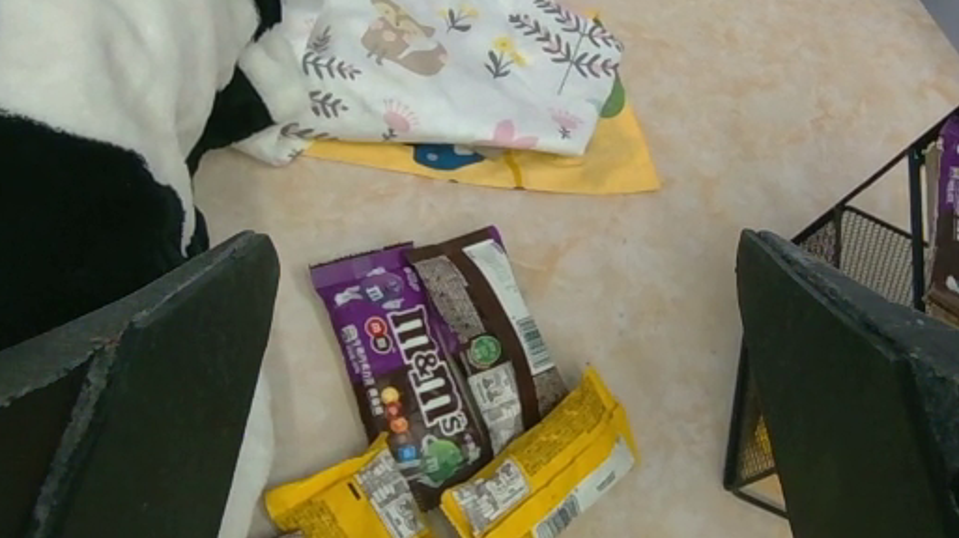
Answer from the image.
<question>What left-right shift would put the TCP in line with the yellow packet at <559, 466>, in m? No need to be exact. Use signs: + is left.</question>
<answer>-0.03</answer>
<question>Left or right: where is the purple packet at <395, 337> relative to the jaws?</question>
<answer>left</answer>
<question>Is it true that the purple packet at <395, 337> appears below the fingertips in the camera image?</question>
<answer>yes</answer>
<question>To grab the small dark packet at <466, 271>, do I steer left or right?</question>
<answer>left</answer>
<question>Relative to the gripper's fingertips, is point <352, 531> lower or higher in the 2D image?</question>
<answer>lower</answer>
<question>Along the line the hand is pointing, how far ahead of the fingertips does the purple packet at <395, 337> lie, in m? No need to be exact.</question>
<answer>0.12</answer>
